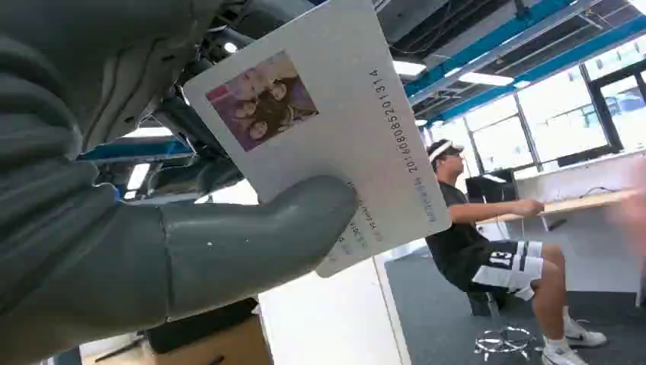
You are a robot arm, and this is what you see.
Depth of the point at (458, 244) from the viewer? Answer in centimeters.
About 186.0 cm.
